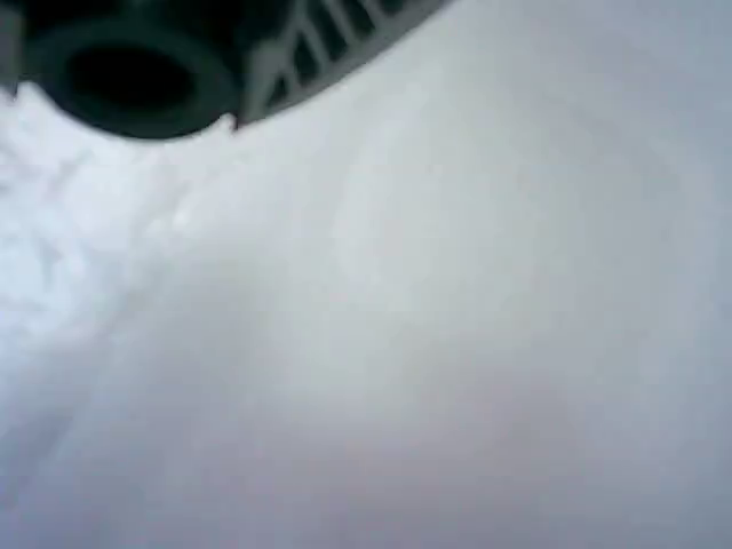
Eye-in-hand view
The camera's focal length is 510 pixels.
The surface at (40, 262) sits 17.7 cm from the camera.
The surface at (36, 264) is at a depth of 17.7 cm.
The distance of the surface at (364, 303) from the surface at (678, 270) is about 11.0 cm.
From the lens, the surface at (2, 235) is about 17.3 cm away.
